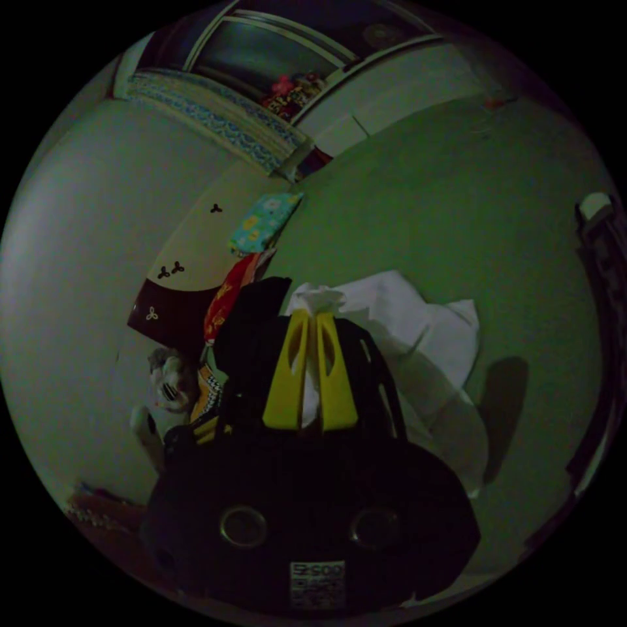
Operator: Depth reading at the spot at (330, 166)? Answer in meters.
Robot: 1.20 m.
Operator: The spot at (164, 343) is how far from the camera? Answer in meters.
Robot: 1.15 m.
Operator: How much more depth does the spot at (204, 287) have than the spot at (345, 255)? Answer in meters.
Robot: 0.78 m.
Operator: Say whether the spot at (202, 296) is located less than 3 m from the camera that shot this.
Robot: Yes.
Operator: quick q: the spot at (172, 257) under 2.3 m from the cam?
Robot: Yes.
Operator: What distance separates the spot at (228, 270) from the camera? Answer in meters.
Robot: 1.41 m.
